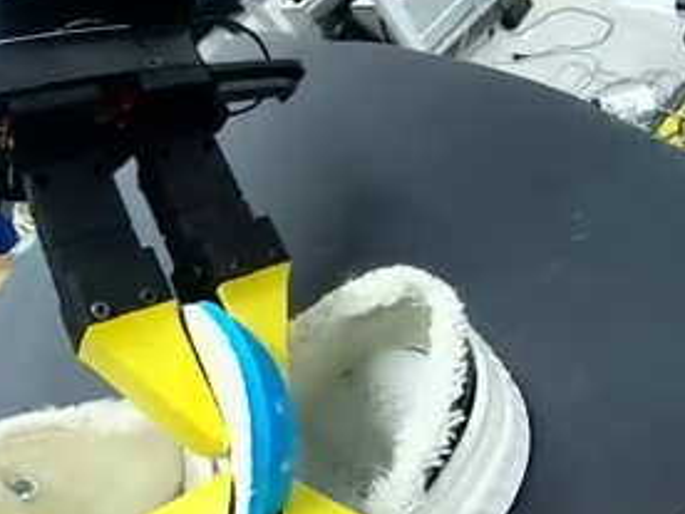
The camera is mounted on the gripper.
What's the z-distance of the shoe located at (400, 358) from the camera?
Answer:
About 15.0 cm from the camera.
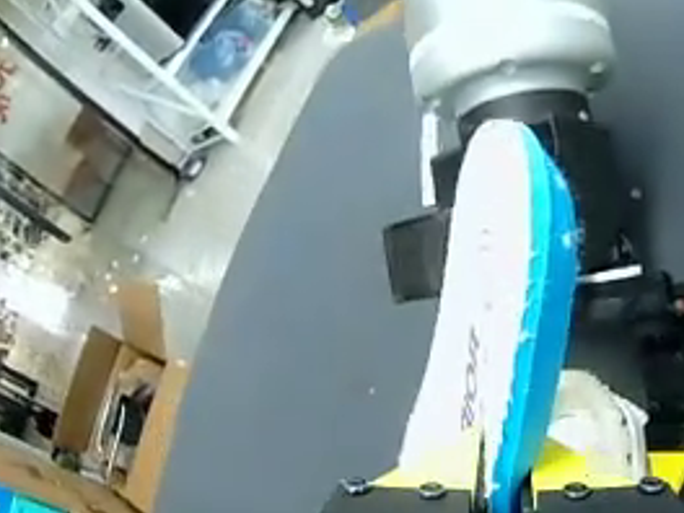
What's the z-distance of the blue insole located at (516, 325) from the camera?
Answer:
About 8.8 cm from the camera.
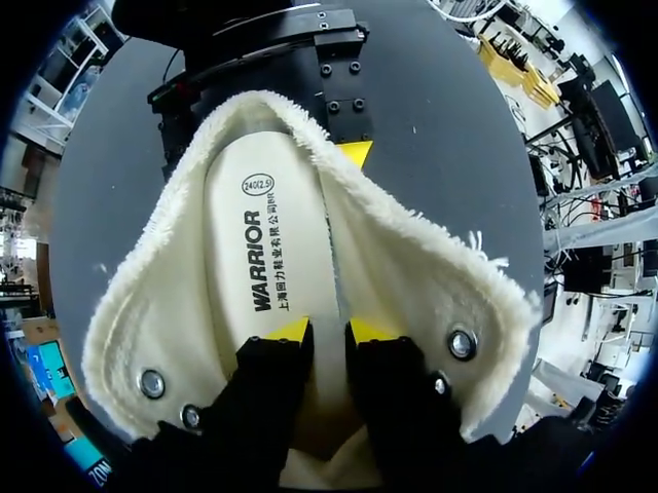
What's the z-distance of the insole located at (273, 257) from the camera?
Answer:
About 10.3 cm from the camera.
